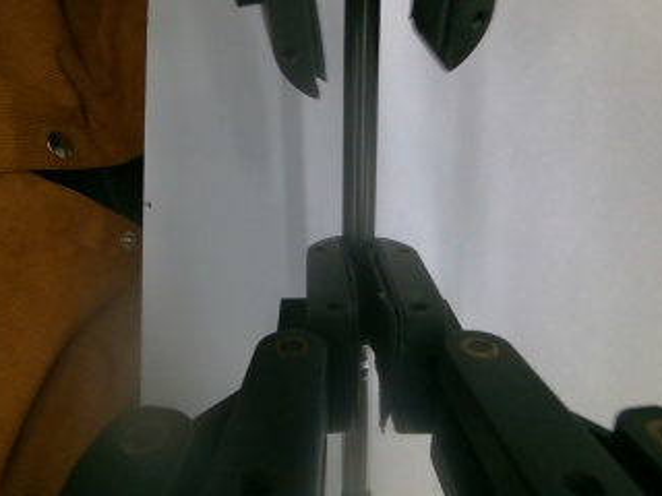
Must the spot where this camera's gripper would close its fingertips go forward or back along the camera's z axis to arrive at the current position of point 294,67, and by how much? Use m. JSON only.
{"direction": "back", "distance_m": 0.029}

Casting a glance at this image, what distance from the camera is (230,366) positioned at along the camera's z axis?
0.175 m

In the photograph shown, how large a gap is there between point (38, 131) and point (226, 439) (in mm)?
216

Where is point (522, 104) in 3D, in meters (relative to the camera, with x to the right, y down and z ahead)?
(0.071, -0.053, 0.168)

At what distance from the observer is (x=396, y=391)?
7.8 cm

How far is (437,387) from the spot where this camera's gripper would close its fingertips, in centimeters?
4.3

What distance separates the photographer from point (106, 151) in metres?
0.245

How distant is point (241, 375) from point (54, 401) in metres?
0.116

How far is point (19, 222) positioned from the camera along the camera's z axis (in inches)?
7.98

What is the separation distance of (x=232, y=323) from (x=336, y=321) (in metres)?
0.105

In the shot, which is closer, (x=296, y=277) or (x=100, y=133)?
(x=296, y=277)

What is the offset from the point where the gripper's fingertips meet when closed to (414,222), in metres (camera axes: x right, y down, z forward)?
(0.026, -0.016, 0.058)

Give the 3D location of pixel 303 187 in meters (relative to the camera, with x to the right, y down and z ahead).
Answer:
(-0.011, -0.023, 0.171)

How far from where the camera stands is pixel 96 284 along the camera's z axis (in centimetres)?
22.8

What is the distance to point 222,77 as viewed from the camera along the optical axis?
168 millimetres

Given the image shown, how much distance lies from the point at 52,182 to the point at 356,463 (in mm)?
198

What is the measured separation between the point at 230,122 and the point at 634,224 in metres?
0.156

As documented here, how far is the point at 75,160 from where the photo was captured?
0.740ft

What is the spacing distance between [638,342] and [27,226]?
26.4cm

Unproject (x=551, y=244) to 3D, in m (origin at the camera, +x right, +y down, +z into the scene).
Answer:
(0.082, -0.001, 0.170)

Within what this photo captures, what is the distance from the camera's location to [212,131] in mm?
170

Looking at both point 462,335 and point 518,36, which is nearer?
point 462,335

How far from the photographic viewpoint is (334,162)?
17.0cm

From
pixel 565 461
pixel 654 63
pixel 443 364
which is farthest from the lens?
pixel 654 63

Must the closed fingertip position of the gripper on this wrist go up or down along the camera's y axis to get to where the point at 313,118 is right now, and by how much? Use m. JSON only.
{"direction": "up", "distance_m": 0.055}

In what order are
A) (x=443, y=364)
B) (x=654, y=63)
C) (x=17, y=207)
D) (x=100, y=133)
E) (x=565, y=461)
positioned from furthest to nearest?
(x=100, y=133), (x=17, y=207), (x=654, y=63), (x=443, y=364), (x=565, y=461)
